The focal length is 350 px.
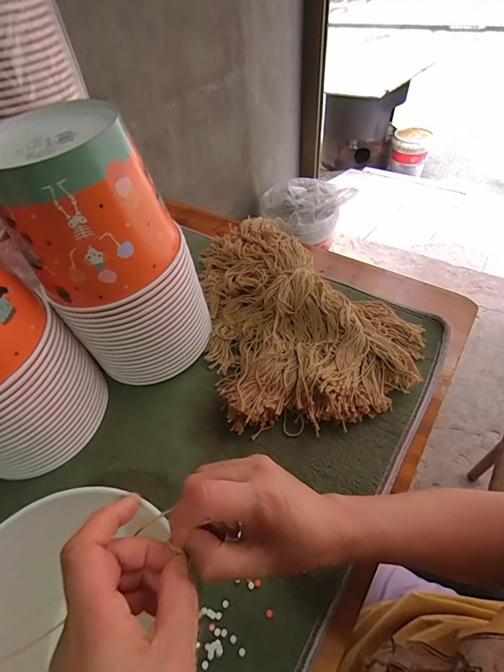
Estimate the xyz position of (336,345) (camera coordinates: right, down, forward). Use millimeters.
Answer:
(104, 12, 429)

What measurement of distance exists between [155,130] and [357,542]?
105.4cm

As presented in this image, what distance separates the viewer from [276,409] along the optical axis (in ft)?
1.323

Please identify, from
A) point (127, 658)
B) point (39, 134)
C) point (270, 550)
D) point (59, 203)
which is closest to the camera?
point (127, 658)

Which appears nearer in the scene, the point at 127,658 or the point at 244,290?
the point at 127,658

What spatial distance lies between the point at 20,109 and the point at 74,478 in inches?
16.23

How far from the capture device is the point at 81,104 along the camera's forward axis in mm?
319

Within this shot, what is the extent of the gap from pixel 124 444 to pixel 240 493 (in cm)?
25.5

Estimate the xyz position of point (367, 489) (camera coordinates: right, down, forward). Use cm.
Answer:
(12.0, 15.9, 36.3)

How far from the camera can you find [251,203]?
144.3cm

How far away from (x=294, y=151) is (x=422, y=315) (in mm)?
1327

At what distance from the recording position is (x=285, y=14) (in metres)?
1.157

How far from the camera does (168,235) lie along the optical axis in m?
0.369

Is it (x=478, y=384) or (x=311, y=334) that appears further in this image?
(x=478, y=384)

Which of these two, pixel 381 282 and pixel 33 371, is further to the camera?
pixel 381 282

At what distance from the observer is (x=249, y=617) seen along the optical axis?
30.4 centimetres

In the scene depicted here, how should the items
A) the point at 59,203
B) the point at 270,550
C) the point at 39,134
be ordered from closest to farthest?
the point at 270,550
the point at 59,203
the point at 39,134

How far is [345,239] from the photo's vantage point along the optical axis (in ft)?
5.856

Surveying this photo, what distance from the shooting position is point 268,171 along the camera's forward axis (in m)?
1.459

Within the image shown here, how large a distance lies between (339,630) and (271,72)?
150.0 cm

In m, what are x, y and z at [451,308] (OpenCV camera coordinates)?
(0.290, -0.041, 0.509)

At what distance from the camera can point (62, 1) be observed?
70.7cm

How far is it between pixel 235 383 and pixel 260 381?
0.032 meters
